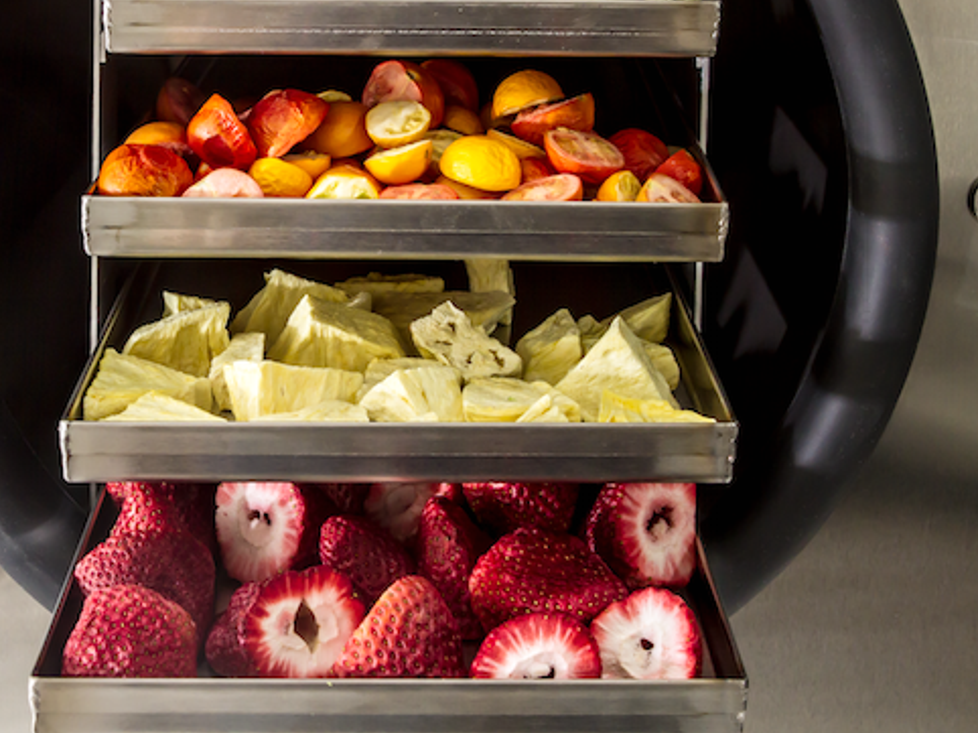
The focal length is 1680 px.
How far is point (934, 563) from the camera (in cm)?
58.3
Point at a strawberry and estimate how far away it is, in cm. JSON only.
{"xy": [540, 577], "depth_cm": 48.3}
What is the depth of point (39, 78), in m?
0.593
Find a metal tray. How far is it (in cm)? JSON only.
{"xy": [388, 701], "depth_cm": 45.4}
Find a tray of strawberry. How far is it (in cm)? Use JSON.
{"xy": [390, 616], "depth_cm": 46.5}
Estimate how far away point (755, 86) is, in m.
0.590
